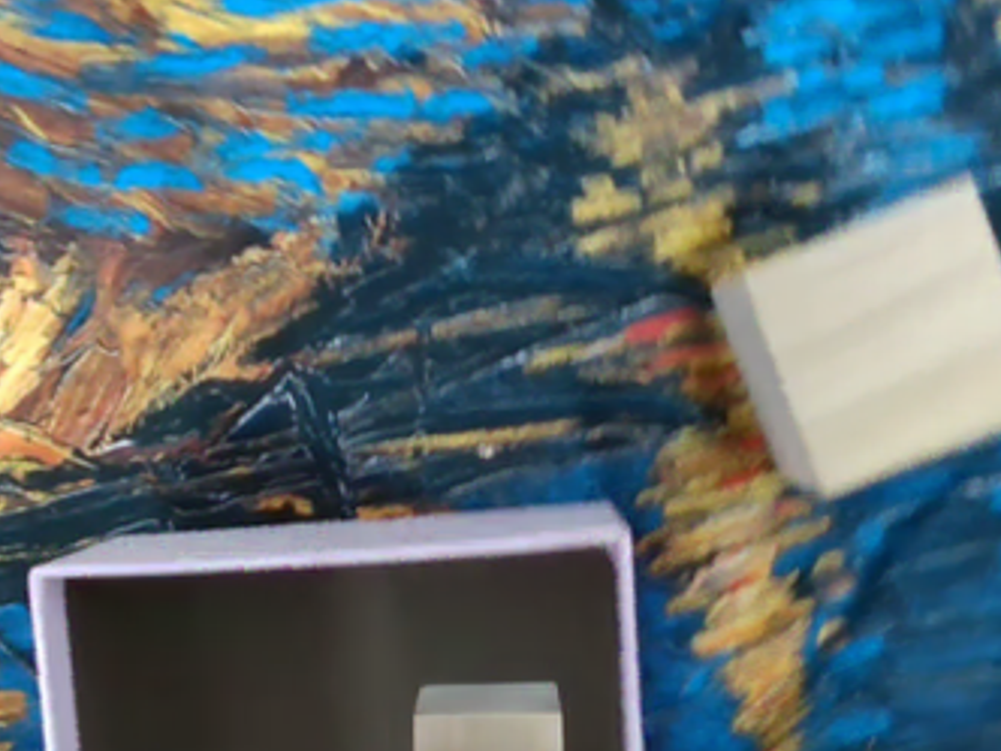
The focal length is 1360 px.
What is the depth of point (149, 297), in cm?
39.3
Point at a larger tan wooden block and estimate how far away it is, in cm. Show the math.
Position in the image: (878, 327)
Endpoints: (837, 230), (929, 460)
Span in the image = √((929 − 837)² + (460 − 230)²) = 248 px
Physical span ≈ 6.2 cm
Distance = focal length × physical span / span in the image = 1360 × 6.2 / 248 = 34.0 cm
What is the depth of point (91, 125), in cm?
39.0
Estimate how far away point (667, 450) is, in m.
0.396
